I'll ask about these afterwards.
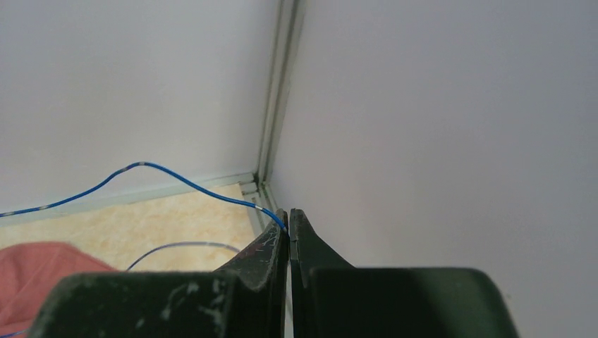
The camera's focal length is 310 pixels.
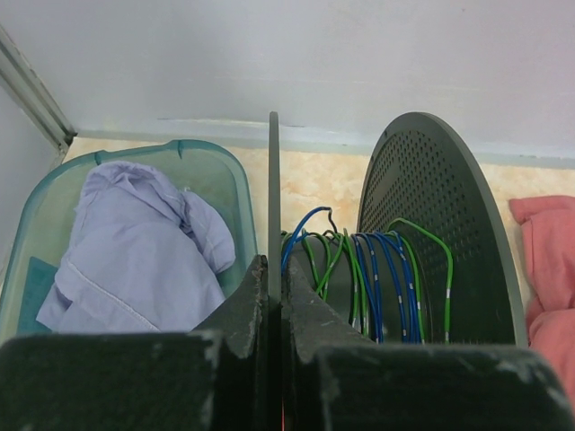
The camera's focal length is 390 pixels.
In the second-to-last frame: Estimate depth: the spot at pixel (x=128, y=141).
55.7 cm
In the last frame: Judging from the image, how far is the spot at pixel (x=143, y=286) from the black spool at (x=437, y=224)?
29.3 cm
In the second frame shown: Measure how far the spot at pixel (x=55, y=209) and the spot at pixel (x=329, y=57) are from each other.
37.1 cm
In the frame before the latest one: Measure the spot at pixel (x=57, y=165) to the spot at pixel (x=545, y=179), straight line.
68.8 cm
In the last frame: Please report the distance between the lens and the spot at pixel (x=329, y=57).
46.7 cm
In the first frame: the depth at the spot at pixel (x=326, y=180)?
47.5 cm
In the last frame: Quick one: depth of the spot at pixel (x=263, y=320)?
8.6 cm
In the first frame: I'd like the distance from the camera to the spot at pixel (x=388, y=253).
35.8 cm
